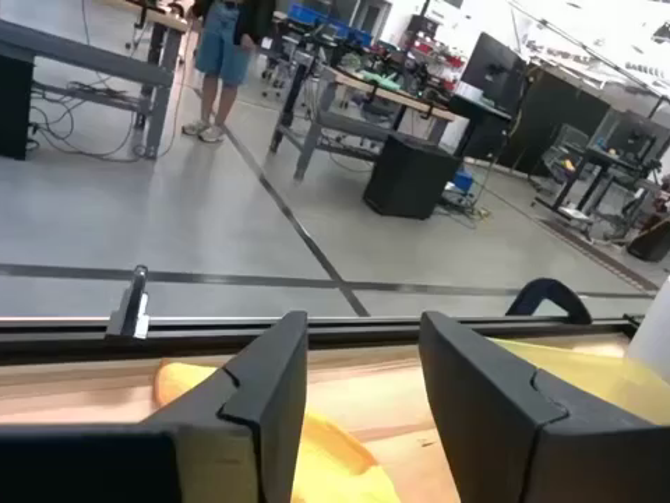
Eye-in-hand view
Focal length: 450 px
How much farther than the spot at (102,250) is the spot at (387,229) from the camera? 1.32 meters
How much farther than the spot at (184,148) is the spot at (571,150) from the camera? 1.54 meters
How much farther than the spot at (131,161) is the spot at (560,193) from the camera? 2.08 meters
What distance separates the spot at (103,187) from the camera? 2.40 meters
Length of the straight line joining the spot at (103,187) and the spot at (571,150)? 4.52 meters
